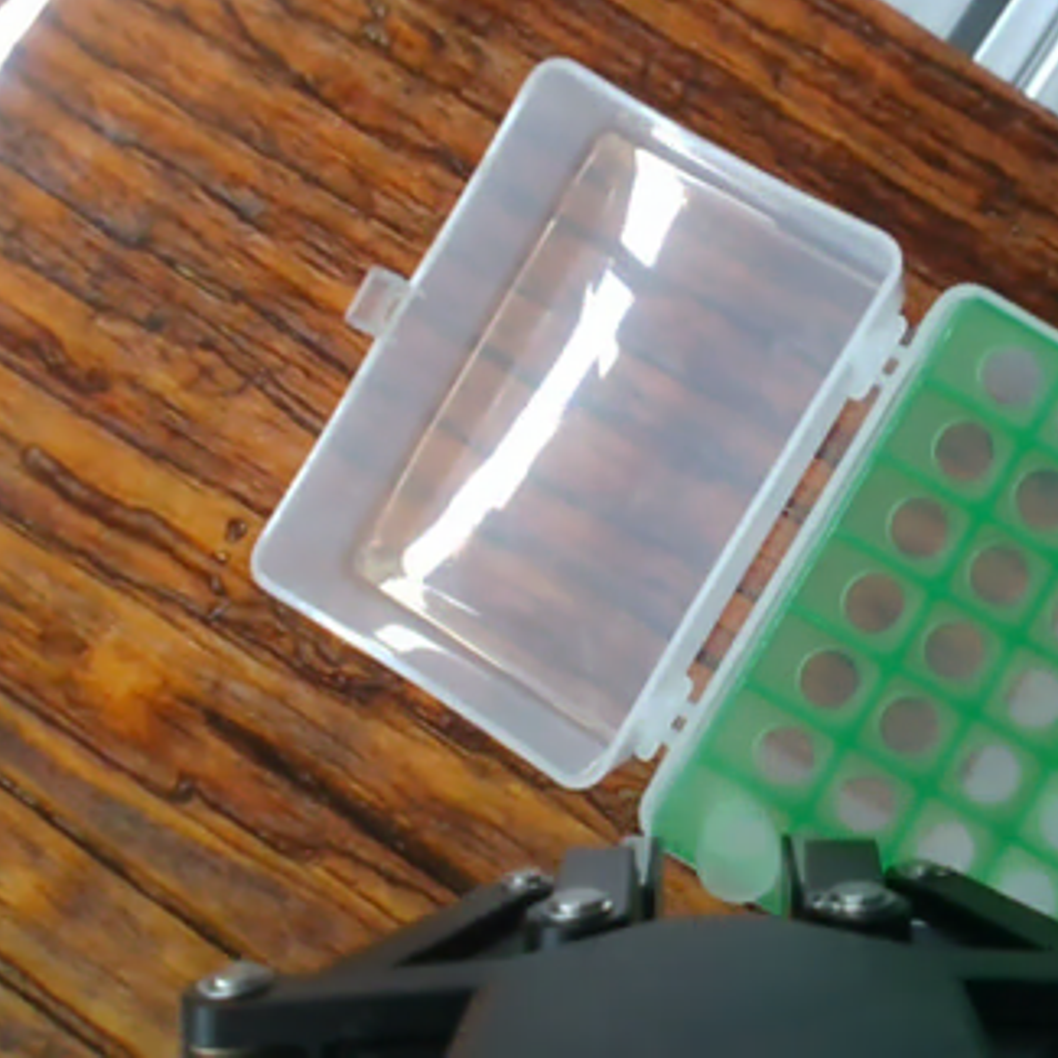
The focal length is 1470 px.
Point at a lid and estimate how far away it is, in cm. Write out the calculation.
Position in the image: (646, 320)
Edge pixels: (390, 313), (766, 533)
Size in the image = sqrt((766 - 390)^2 + (533 - 313)^2) = 436 px
Physical size: about 9.3 cm
Distance from the camera = focal length * physical size / size in the image = 1470 * 9.3 / 436 = 31.4 cm
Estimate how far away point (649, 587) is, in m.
0.360
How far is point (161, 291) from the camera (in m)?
0.404
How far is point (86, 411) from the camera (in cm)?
40.5
